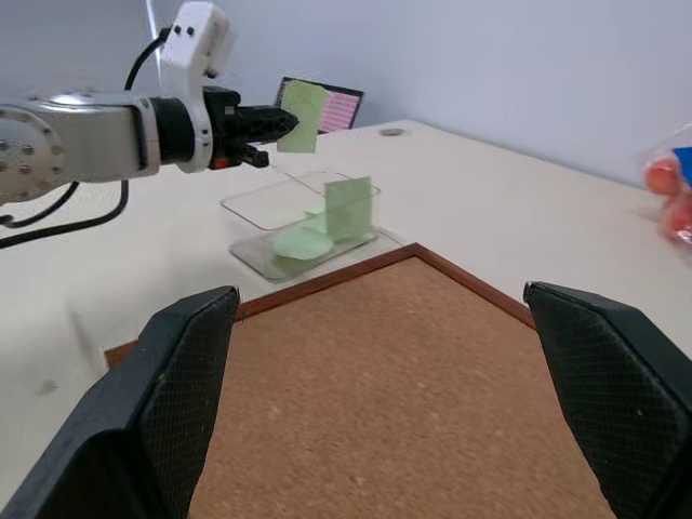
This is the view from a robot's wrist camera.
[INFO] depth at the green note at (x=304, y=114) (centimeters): 40
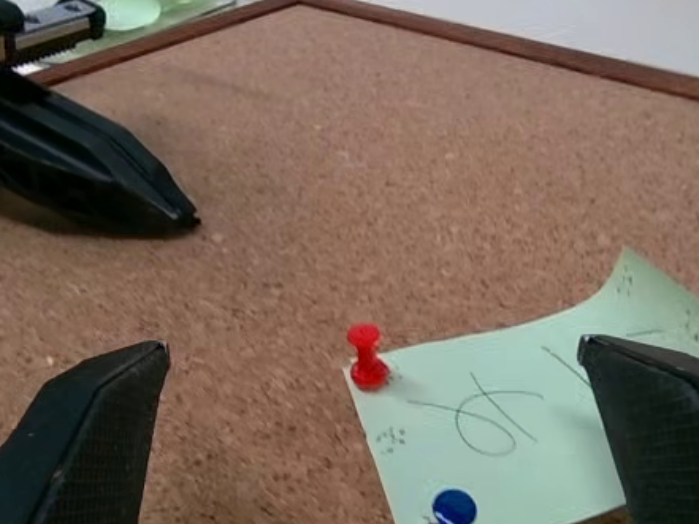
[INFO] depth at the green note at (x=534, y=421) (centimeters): 12
